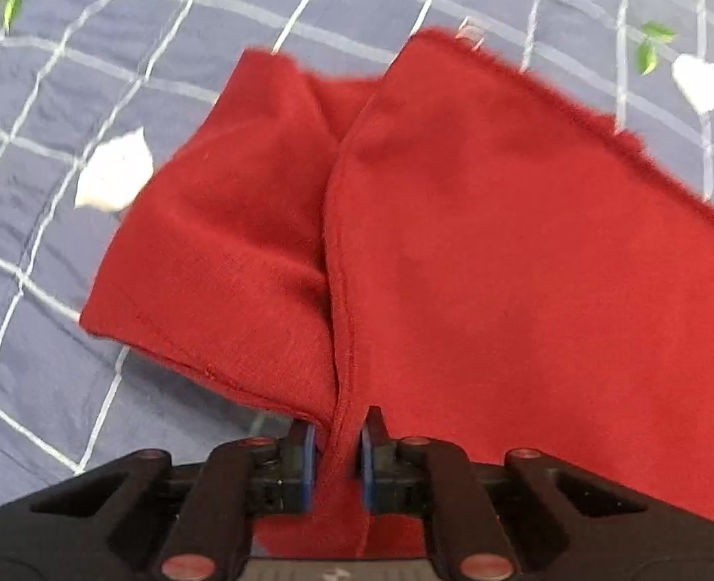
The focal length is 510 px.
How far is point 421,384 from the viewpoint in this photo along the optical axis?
0.192 meters

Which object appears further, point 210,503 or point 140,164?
point 140,164

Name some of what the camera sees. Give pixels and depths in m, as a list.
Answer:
- red garment [506, 247]: 0.218 m

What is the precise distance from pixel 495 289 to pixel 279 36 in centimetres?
18.9

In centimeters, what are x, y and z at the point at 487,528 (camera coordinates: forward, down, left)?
(6.9, 3.6, -2.0)

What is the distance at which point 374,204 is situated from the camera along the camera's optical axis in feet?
0.682

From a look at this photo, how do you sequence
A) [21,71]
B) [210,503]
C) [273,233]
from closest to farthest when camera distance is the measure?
1. [210,503]
2. [273,233]
3. [21,71]

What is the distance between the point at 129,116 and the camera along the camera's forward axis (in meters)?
0.249

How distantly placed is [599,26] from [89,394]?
1.277 feet

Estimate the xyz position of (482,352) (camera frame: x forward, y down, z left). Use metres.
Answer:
(0.205, 0.025, -0.052)

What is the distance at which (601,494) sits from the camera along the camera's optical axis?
0.079m

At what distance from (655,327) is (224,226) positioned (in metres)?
0.208

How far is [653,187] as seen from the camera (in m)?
0.248

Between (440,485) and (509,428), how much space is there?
0.123 m

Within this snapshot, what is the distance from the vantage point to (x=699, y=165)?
0.272 metres

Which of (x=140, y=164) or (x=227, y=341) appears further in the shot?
(x=140, y=164)

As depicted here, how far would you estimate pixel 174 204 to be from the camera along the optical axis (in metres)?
0.179

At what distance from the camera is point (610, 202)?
0.236 m
